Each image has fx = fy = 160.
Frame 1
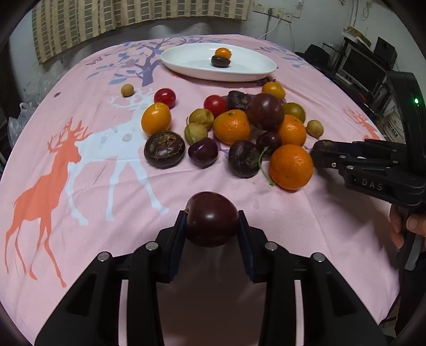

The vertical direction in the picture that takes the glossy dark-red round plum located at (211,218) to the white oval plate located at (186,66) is up.
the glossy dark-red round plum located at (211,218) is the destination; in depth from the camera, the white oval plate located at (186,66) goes closer
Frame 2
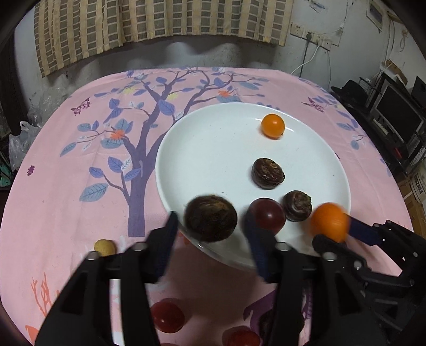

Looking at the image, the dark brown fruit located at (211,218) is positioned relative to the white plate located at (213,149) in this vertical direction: down.
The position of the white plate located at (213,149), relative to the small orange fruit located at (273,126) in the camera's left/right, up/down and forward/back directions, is 90 mm left, 38 mm down and 1 mm back.
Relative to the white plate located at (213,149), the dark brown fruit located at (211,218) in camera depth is closer.
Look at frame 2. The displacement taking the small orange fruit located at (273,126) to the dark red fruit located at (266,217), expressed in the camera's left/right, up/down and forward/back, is 45 mm left, 111 mm down and 92 mm back.
